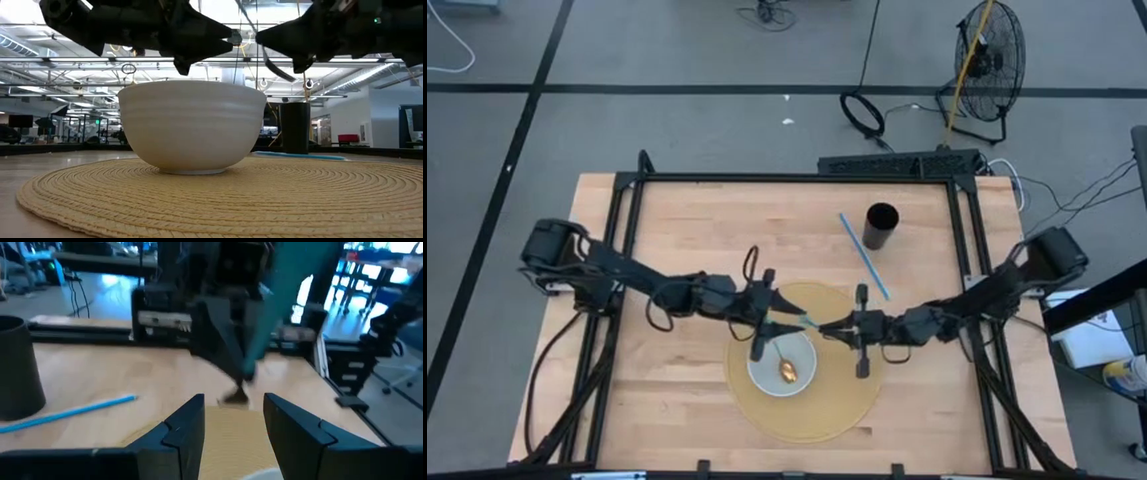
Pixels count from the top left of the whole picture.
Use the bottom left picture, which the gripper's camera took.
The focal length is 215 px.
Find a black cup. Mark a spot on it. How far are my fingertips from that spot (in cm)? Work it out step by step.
Where the fingertips would meet: at (233, 400), depth: about 11.0 cm
Black cup: at (17, 367), depth: about 26.9 cm
Forward = object depth - fingertip depth = 26.9 - 11.0 = 15.9 cm
Right of the fingertips: about -26.0 cm
Down from the fingertips: about -1.4 cm
Distance = sqrt(forward^2 + right^2 + down^2) = sqrt(15.9^2 + (-26.0)^2 + (-1.4)^2) = 30.5 cm
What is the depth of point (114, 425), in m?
0.31
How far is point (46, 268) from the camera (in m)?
3.90
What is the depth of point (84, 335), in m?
0.52
